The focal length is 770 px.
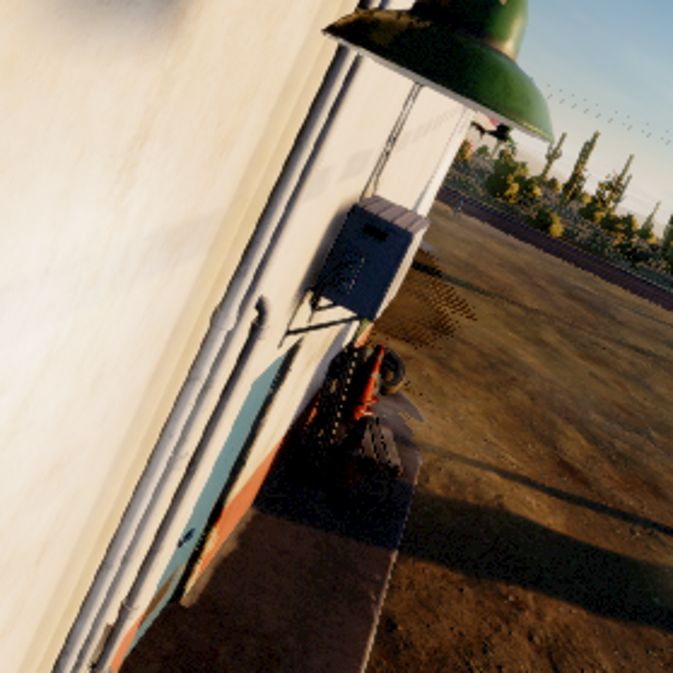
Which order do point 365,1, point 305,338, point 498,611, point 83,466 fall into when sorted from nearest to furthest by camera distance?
point 365,1, point 83,466, point 305,338, point 498,611

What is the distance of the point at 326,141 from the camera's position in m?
2.46

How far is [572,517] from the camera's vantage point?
1018 centimetres

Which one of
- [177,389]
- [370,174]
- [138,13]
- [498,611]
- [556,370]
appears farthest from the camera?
[556,370]

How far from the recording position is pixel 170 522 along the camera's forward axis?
3367mm

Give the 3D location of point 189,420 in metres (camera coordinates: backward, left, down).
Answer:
(-2.79, 0.48, 0.26)

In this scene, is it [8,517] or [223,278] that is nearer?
[8,517]

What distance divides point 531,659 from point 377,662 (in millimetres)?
1617

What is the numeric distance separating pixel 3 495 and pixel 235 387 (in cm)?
133

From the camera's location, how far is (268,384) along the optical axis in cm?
531

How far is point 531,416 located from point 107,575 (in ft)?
36.3

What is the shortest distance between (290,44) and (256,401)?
133 inches

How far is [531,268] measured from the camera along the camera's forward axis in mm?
26914

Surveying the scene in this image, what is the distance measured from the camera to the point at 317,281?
13.8 feet

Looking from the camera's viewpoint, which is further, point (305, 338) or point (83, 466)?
point (305, 338)

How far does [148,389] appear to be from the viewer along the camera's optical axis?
2.50m

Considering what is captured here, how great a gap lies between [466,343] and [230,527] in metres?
9.50

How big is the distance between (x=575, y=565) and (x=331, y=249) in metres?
6.26

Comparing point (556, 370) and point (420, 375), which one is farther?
point (556, 370)

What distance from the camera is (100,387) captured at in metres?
2.09

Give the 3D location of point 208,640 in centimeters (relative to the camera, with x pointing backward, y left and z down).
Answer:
(-581, 82, 197)

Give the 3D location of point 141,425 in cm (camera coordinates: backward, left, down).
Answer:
(-264, 61, 26)

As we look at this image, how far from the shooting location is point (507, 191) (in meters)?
44.1
